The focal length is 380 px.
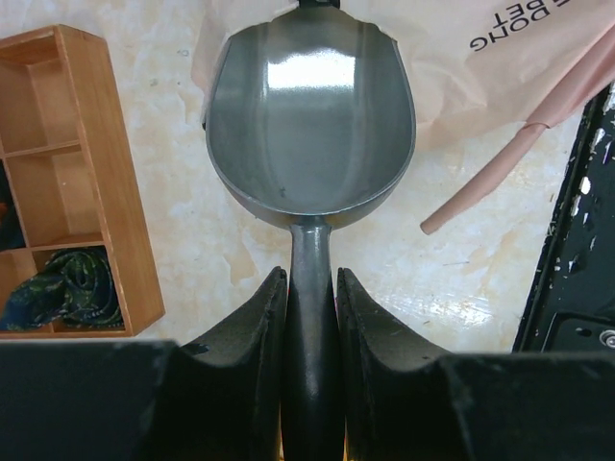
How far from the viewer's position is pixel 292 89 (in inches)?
6.79

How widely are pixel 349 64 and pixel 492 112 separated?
0.067 m

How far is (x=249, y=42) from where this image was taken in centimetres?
16.5

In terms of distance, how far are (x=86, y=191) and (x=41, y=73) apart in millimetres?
113

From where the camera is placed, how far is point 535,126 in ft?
0.482

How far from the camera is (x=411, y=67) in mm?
178

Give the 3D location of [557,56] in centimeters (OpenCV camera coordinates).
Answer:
(10.1, -7.2, 15.3)

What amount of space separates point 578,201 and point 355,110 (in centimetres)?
20.3

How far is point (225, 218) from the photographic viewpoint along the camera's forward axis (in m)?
0.338

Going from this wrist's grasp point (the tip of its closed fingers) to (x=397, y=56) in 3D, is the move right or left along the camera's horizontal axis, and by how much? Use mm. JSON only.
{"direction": "right", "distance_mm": 35}

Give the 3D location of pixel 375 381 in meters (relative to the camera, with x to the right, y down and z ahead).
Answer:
(0.011, 0.026, 0.065)

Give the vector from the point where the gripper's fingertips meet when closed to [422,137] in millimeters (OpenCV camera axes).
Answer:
(52, -64, 31)

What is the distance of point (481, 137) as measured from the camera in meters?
0.276

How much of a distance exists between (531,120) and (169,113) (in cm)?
28.5

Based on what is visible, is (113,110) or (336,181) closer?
(336,181)

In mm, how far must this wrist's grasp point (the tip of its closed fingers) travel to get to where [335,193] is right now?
40

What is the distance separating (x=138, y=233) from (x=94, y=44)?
16.5 cm

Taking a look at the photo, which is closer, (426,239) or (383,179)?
(383,179)

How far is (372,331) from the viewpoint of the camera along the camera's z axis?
0.289 feet

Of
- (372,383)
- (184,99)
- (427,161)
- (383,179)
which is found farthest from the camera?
(184,99)

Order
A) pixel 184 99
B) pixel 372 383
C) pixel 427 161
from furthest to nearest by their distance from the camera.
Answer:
pixel 184 99 > pixel 427 161 > pixel 372 383

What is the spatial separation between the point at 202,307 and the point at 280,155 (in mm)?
242

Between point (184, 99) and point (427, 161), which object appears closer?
point (427, 161)

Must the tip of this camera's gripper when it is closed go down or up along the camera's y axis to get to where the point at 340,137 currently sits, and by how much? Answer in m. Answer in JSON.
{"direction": "up", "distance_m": 0.062}

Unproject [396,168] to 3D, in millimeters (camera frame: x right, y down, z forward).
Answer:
(32, -24, 143)

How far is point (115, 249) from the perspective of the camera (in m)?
0.317

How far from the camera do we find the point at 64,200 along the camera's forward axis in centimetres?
36.8
